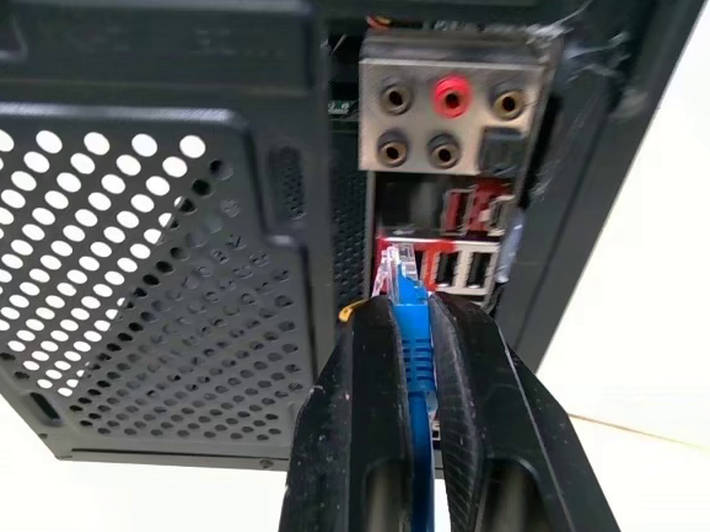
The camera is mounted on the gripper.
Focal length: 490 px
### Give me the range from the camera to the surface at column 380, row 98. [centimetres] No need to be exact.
About 10 centimetres

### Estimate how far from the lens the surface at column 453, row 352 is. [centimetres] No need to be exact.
About 7 centimetres

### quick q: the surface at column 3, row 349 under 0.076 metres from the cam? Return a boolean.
False

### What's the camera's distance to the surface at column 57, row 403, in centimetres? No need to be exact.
About 18 centimetres

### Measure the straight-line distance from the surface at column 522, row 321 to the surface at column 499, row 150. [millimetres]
About 51 millimetres

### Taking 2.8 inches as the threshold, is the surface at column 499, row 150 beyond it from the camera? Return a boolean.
True

